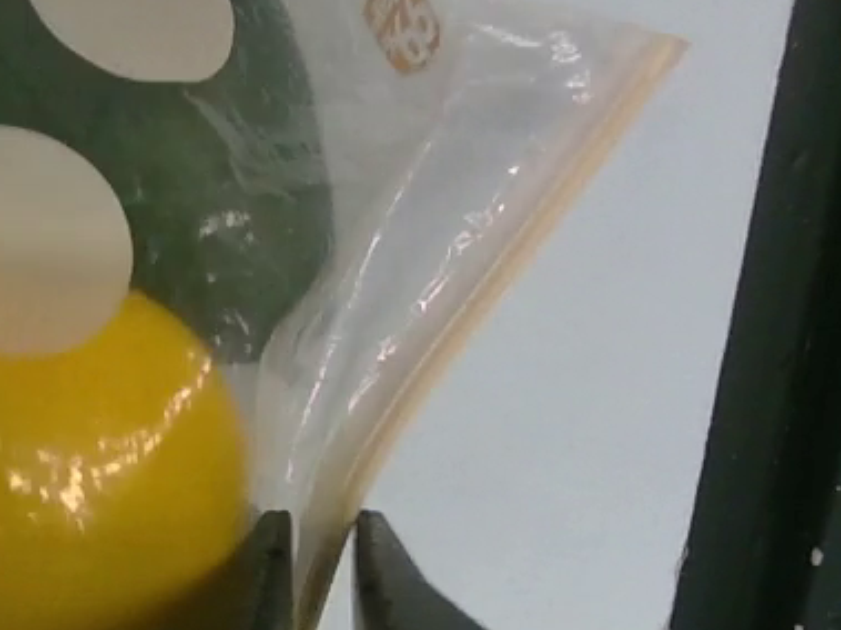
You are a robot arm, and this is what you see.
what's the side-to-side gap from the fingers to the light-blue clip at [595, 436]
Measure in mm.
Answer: There isn't a light-blue clip in this view.
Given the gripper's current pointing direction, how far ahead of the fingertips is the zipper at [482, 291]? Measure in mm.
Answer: 73 mm
